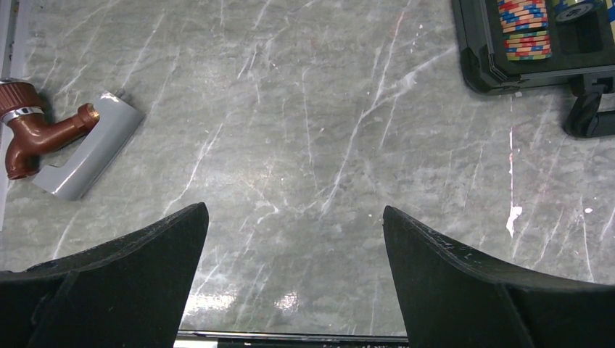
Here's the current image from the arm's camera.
1. How far does the TCP still need to travel forward to reach the level of the brown pipe fitting?
A: 25.2 cm B: 12.3 cm
B
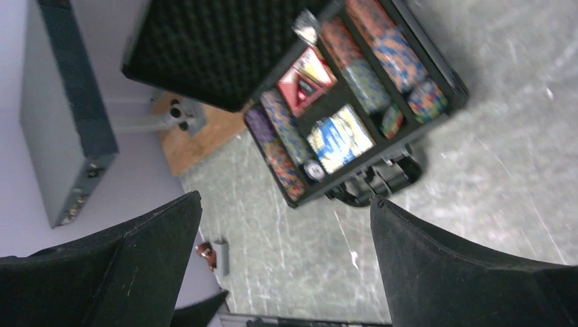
2. How far does the TCP still need to travel forward to reach the level of the case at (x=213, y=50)?
A: 35.4 cm B: 23.7 cm
A
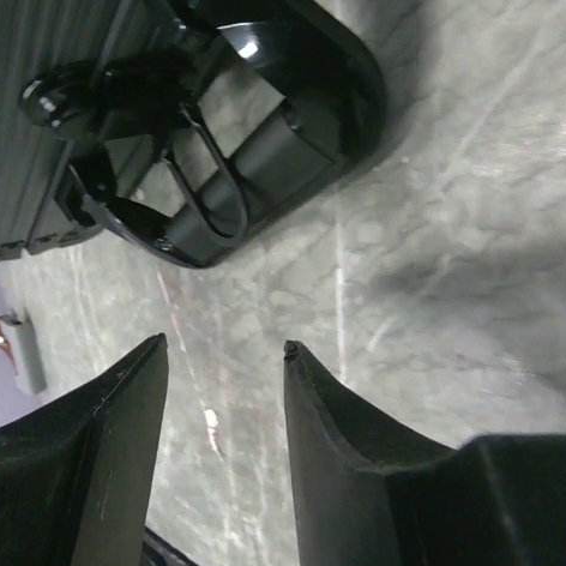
3. How far does the TCP still need to travel forward to reach the level of the black briefcase?
A: 5.4 cm B: 2.9 cm
A
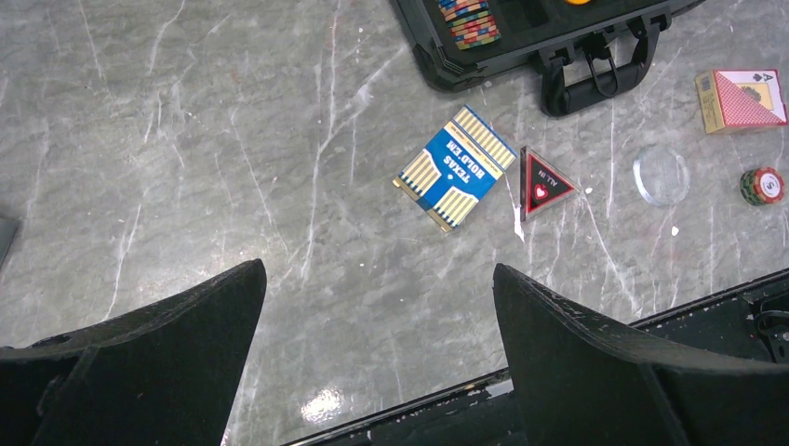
4. How far does the TCP still need to travel forward to reach the level of the case handle?
A: 177.0 cm B: 24.8 cm C: 91.9 cm D: 47.7 cm
B
